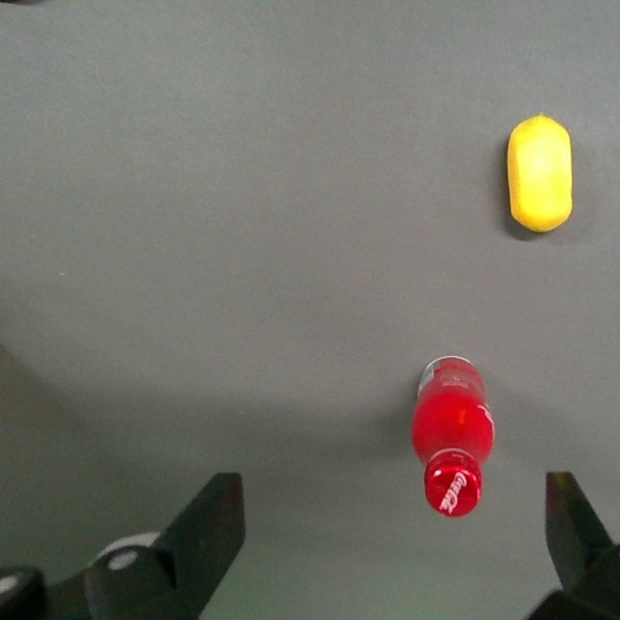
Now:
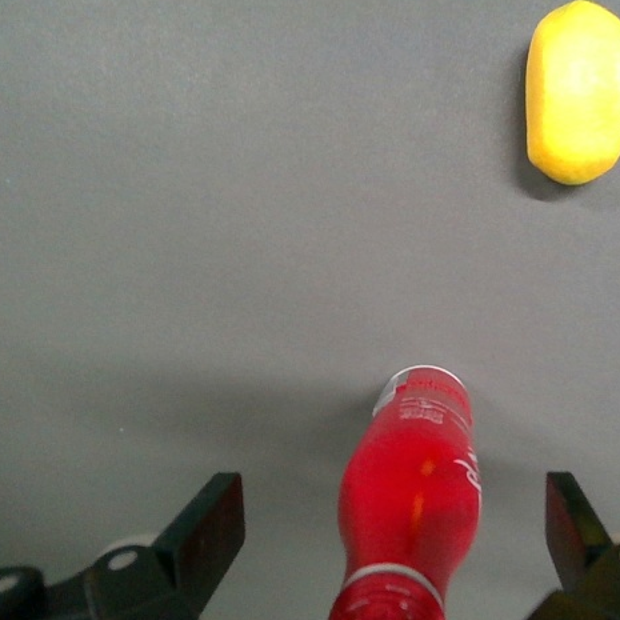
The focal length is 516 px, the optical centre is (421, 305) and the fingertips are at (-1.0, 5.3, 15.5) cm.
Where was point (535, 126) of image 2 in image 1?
[515, 197]
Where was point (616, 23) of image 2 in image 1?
[562, 132]
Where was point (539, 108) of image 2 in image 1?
[516, 187]
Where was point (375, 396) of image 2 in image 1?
[416, 380]
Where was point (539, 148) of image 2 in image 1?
[518, 211]
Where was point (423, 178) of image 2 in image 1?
[441, 229]
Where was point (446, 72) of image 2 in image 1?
[452, 158]
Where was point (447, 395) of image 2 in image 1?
[467, 375]
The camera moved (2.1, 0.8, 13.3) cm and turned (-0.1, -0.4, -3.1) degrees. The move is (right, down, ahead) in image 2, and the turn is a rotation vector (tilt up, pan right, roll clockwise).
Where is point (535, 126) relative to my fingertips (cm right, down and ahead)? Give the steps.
In image 1: (515, 197)
Lens distortion: small
Without the rotation = (515, 197) rotated by (0.1, 0.4, 3.1) degrees = (525, 201)
Parallax in y = 201 - 126 = 75 px
Pixels from centre = 201 - 305 = -104 px
Depth = (focal length * move down - pixels from centre * move ahead) / parallax = (516 * 0.8 - (-104) * 13.3) / 75 = (412.8 - (-1383.2)) / 75 = 1796 / 75 = 23.9 cm
Right of the camera = (x - centre x) * depth / focal length = (535 - 421) * 23.9 / 516 = 5.3 cm
Down from the camera = (y - centre y) * depth / focal length = (126 - 305) * 23.9 / 516 = -8.3 cm
From the fingertips = (right, down, depth) - fingertips = (5.3, -8.3, 23.9) - (-1.0, 5.3, 15.5) = (6.3, -13.6, 8.4) cm
Between the fingers? no
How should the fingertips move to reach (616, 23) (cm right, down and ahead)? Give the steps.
In image 1: (562, 132)
Lens distortion: small
Without the rotation = (562, 132) rotated by (0.1, 0.4, 3.1) degrees = (575, 139)
Parallax in y = 139 - 23 = 116 px
Pixels from centre = 139 - 305 = -166 px
Depth = (focal length * move down - pixels from centre * move ahead) / parallax = (516 * 0.8 - (-166) * 13.3) / 116 = (412.8 - (-2207.8)) / 116 = 2620.6 / 116 = 22.6 cm
Right of the camera ~ 8.7 cm
Down from the camera ~ -12.5 cm
From the fingertips = (right, down, depth) - fingertips = (8.7, -12.5, 22.6) - (-1.0, 5.3, 15.5) = (9.7, -17.8, 7.1) cm
Between the fingers? no
